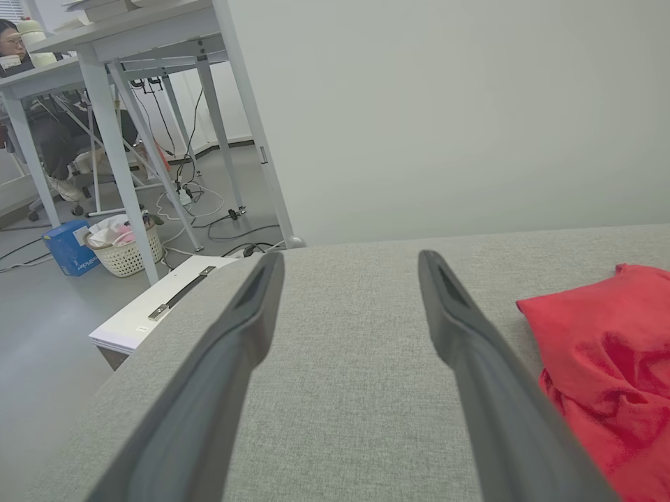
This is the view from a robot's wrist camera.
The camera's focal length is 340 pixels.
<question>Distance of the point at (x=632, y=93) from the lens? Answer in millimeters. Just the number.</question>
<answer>477</answer>
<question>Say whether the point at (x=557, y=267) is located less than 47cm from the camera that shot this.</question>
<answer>Yes</answer>
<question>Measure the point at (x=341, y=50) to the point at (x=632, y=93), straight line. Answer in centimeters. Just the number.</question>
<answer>44.5</answer>
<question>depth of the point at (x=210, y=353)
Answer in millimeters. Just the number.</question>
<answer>71</answer>
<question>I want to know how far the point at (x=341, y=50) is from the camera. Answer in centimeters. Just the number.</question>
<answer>54.5</answer>
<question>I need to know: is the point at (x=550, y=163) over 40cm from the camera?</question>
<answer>Yes</answer>
